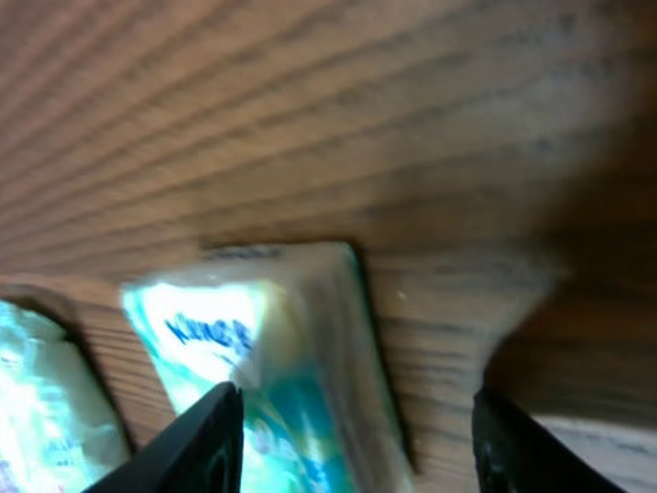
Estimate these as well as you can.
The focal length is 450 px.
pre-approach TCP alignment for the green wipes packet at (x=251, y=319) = Left by 22 mm; up by 23 mm.
